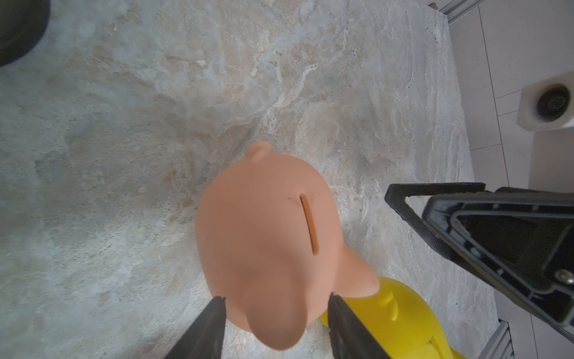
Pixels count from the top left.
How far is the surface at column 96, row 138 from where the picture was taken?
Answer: The camera is 14.4 centimetres from the surface at column 96, row 138.
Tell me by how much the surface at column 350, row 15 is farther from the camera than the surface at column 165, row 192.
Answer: 13.4 centimetres more distance.
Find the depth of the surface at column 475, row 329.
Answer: Approximately 42.0 centimetres.
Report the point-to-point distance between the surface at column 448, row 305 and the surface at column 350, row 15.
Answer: Just about 49.7 centimetres.
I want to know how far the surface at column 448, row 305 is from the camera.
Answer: The depth is 37.2 centimetres.
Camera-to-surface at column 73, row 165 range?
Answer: That's 13.8 centimetres.
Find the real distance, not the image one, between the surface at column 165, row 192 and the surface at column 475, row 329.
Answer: 63.2 centimetres
